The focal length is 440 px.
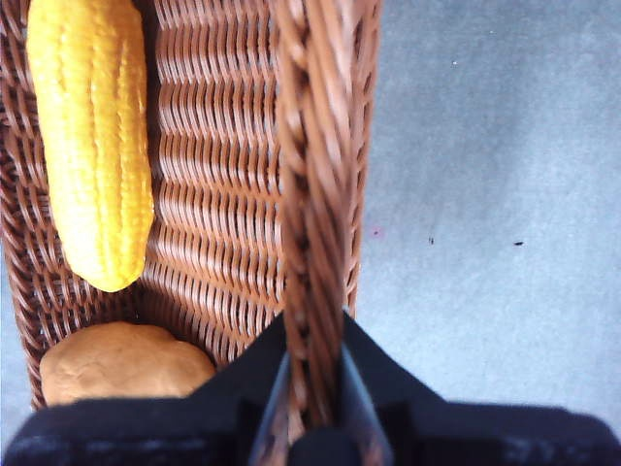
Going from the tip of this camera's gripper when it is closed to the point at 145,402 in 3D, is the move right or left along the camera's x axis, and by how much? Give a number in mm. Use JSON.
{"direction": "left", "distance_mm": 23}

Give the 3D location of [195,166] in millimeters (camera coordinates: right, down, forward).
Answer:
(-55, -29, 197)

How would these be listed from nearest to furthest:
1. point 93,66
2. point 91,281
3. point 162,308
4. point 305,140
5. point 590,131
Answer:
1. point 305,140
2. point 93,66
3. point 91,281
4. point 162,308
5. point 590,131

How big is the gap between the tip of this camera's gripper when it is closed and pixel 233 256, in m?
0.071

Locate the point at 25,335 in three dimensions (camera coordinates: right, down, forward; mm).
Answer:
(-148, 53, 223)

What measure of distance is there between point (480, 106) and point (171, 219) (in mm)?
197

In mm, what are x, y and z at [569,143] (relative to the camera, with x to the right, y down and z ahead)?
(152, -54, 267)

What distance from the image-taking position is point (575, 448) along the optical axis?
2.14 inches

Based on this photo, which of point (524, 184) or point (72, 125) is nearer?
point (72, 125)

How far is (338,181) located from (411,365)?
10.00 inches

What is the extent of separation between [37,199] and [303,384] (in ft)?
0.623

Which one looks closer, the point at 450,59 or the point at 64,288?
the point at 64,288

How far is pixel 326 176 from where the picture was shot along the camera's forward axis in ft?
0.307

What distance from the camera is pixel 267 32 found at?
0.535 ft

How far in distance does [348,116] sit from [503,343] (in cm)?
25.8

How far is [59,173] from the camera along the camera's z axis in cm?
19.2

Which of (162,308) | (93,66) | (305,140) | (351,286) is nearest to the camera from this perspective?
(305,140)

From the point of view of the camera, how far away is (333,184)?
3.71 inches

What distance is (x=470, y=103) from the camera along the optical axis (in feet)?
0.901

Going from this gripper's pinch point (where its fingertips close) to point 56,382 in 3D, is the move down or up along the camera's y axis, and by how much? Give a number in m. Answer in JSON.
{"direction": "down", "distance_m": 0.045}

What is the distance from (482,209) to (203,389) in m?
0.244

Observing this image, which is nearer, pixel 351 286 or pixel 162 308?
pixel 351 286

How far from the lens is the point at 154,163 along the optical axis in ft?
0.698

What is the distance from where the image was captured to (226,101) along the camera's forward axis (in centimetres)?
18.0

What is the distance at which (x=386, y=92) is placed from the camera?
28.4 cm

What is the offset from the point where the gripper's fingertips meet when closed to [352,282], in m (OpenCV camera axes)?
(0.013, -0.007, 0.028)

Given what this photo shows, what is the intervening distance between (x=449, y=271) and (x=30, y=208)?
0.248m
